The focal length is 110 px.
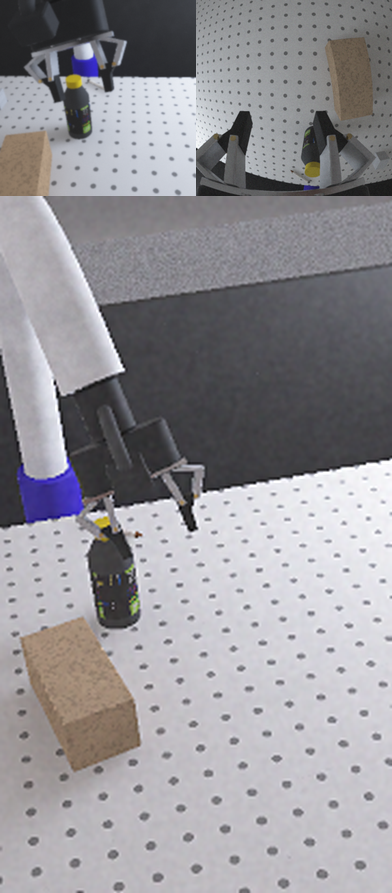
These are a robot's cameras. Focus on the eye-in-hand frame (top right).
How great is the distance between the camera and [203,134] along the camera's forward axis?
0.379 meters

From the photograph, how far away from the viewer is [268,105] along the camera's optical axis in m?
0.291

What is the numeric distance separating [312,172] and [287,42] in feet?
0.901

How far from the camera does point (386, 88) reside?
23.2cm

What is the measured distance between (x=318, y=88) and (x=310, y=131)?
0.104 meters

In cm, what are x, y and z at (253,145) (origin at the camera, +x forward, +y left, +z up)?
(33.4, 13.2, -15.9)

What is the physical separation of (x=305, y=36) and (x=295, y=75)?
3.84 inches

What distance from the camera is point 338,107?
210 mm

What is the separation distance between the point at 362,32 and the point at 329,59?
0.126 m

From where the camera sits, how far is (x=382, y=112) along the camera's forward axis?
247 mm

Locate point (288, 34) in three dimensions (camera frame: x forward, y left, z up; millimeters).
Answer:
(241, 10, 151)

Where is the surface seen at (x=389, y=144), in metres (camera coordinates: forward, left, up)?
(0.262, -0.326, -0.153)

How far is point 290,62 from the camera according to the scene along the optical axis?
0.844 ft

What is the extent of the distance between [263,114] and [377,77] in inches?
12.65

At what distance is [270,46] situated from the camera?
25.4 cm

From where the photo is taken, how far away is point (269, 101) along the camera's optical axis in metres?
0.288

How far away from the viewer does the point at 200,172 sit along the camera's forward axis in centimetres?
47.9
